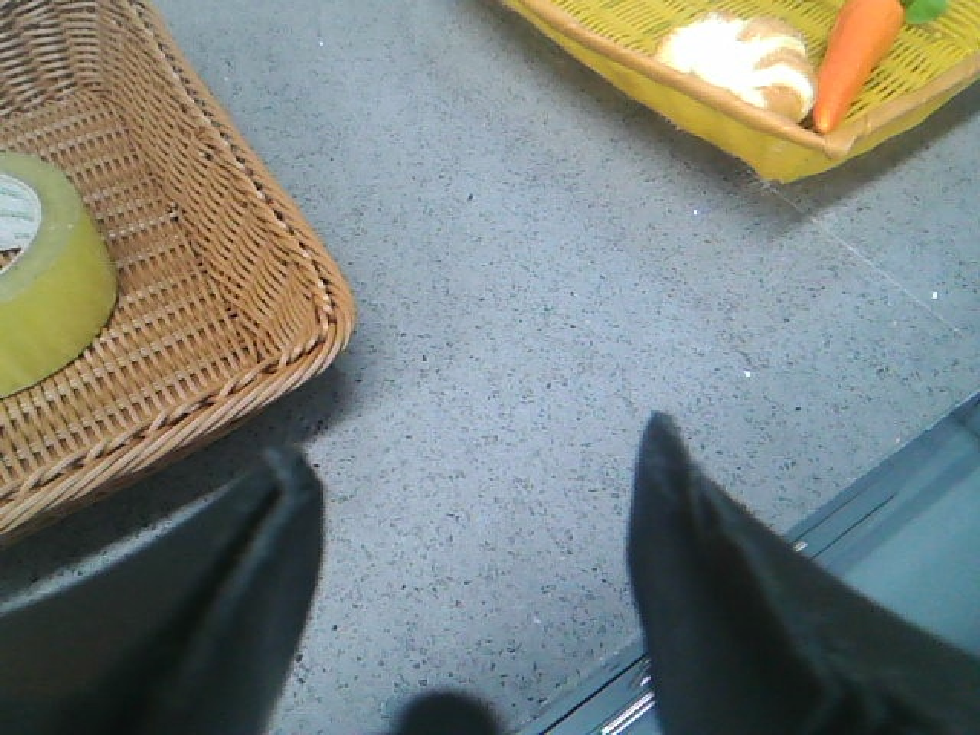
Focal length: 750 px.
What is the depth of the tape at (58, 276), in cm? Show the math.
True size ≈ 9.1 cm
Edge pixels: (58, 169), (58, 369)
Apparent size = 369 - 169 = 200 px
Depth = focal length · true size / apparent size = 750 · 9.1 / 200 = 34.1 cm
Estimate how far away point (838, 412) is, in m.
0.346
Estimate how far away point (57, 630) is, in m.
0.070
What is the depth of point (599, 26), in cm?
52.9
